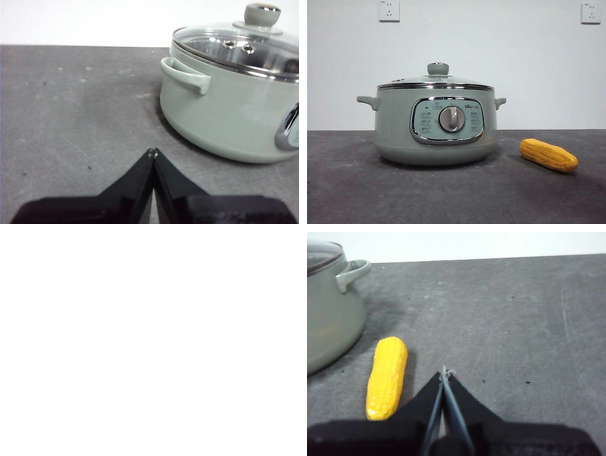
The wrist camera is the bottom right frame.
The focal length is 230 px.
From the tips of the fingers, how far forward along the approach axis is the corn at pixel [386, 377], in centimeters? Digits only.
12
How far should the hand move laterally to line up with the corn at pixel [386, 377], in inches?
left by 3
